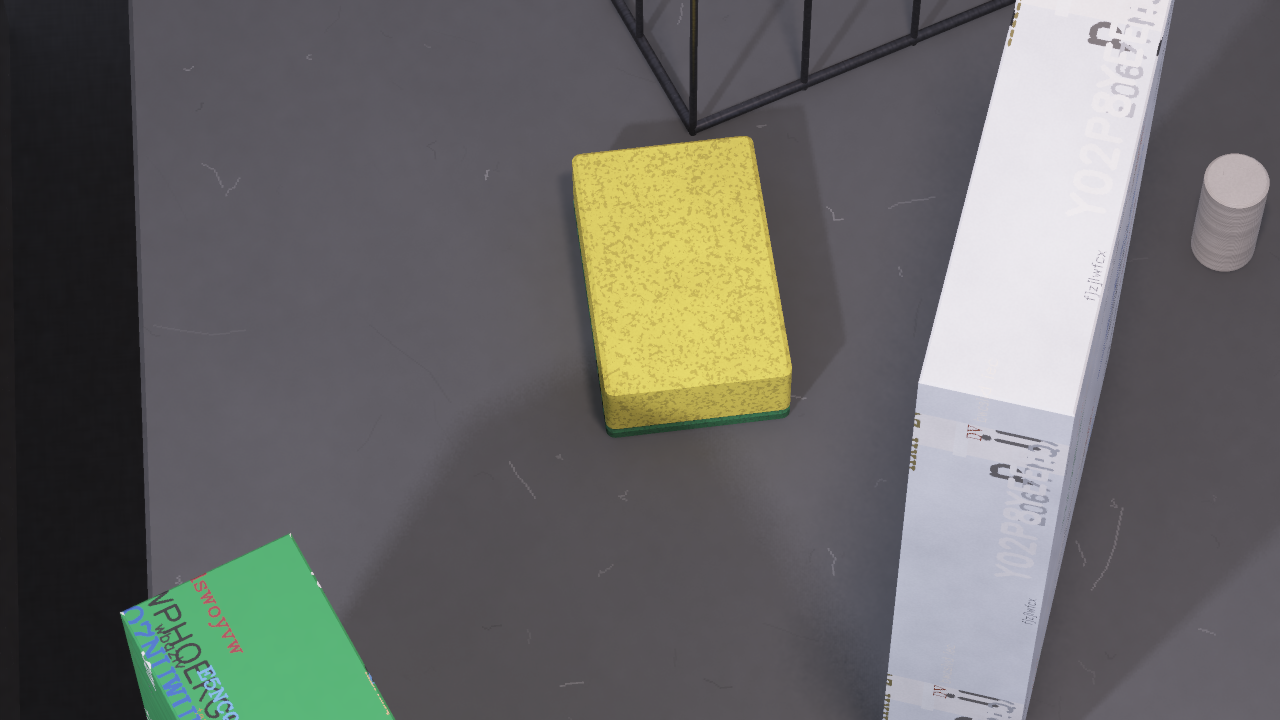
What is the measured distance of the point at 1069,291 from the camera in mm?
1325

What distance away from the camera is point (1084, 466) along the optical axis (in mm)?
1621

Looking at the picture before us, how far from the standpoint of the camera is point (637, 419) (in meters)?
1.617

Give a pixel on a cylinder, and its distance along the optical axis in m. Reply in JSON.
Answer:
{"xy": [1229, 212], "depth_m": 1.627}

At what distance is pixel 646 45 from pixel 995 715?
1.194ft

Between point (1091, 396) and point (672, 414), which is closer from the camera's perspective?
point (1091, 396)

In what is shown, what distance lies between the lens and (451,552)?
1.604 metres

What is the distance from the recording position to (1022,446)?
132.7cm

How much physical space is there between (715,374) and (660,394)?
0.075ft

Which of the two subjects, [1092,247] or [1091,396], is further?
[1091,396]

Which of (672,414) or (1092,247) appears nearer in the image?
(1092,247)

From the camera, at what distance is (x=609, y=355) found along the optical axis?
1.606m

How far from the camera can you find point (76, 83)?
2.662 m

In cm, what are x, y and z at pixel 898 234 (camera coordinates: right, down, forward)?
(10.6, -5.1, 167.6)

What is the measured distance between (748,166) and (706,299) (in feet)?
0.213

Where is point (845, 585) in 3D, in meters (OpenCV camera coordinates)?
(0.080, 0.088, 1.595)

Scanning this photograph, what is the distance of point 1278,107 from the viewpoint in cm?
170.7

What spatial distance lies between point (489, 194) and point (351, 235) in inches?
2.34
